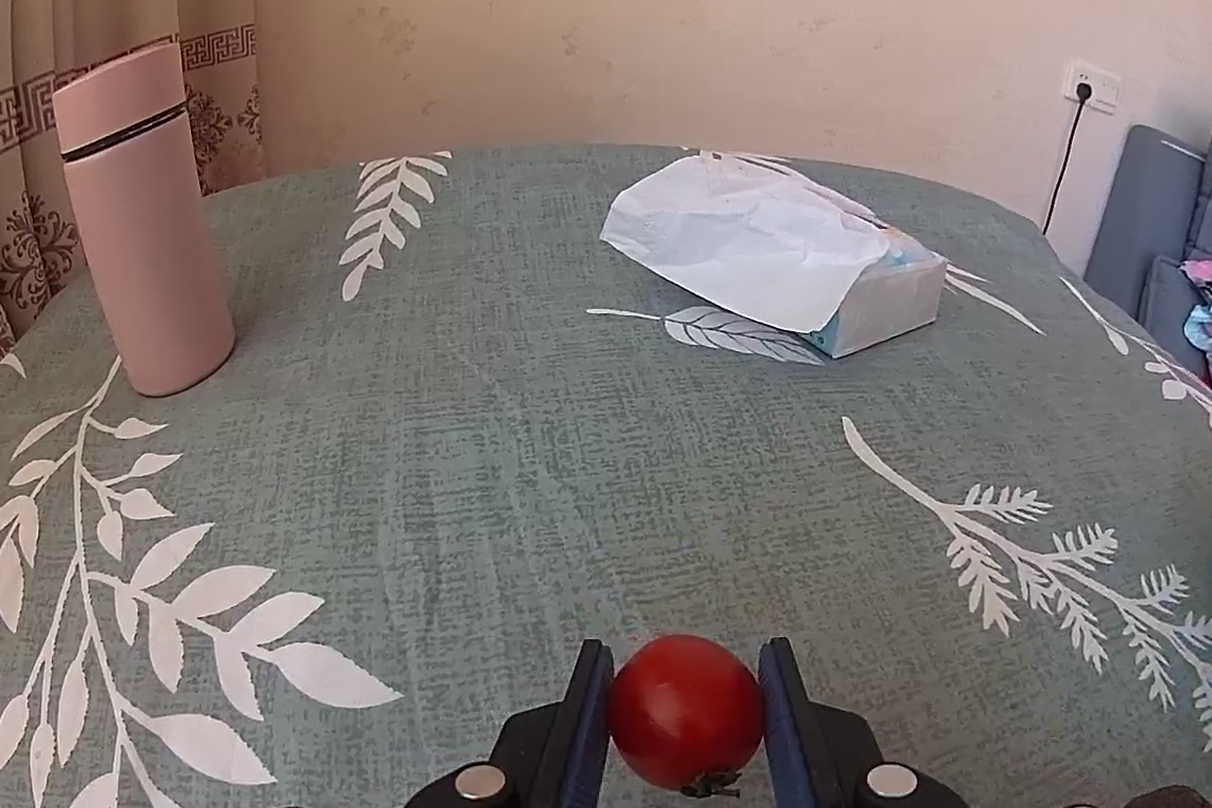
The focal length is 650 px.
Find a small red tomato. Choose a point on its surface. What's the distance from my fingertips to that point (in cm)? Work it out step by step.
Where the fingertips would meet: at (682, 663), depth ≈ 13.1 cm
Small red tomato: at (686, 709), depth ≈ 10.7 cm
Forward = object depth - fingertip depth = 10.7 - 13.1 = -2.4 cm
Right of the fingertips ≈ 0.1 cm
Down from the fingertips ≈ 0.2 cm
Total distance = sqrt(forward^2 + right^2 + down^2) = sqrt((-2.4)^2 + 0.1^2 + 0.2^2) = 2.4 cm
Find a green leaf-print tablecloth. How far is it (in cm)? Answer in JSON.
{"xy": [480, 483], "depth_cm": 21.4}
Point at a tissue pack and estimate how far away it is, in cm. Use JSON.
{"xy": [786, 261], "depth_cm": 26.8}
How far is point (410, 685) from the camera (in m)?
0.16
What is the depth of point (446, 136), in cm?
82.8
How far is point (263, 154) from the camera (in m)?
0.70
